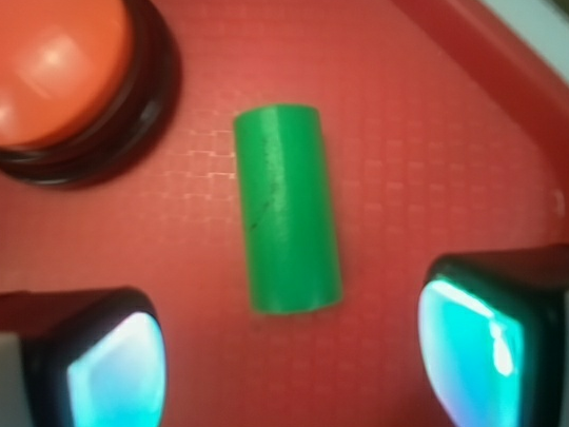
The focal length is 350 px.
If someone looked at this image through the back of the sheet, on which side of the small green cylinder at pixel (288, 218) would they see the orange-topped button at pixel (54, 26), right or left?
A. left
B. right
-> B
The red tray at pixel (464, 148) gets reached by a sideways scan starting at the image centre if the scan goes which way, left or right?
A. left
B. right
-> B
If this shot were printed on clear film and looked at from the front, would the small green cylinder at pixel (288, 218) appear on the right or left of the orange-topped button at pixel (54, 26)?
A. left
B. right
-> B
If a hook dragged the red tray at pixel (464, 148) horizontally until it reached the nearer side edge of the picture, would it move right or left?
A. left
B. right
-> B
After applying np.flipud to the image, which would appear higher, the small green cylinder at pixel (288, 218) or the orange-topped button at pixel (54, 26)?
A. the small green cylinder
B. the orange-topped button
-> A
